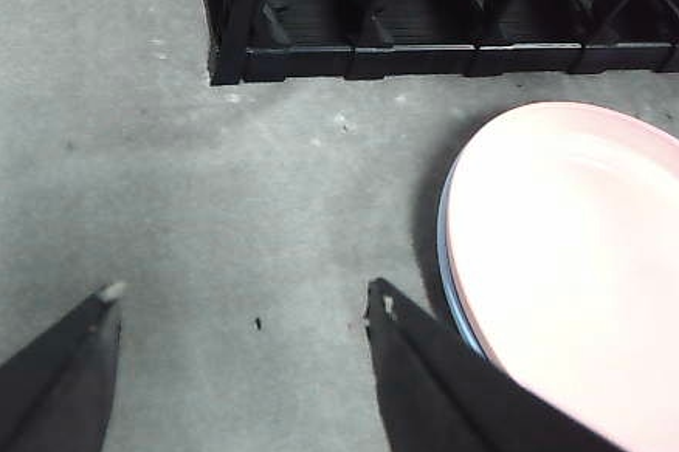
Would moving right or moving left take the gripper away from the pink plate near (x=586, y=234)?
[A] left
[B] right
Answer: A
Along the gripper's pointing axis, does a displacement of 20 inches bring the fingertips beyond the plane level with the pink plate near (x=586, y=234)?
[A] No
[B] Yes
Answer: B
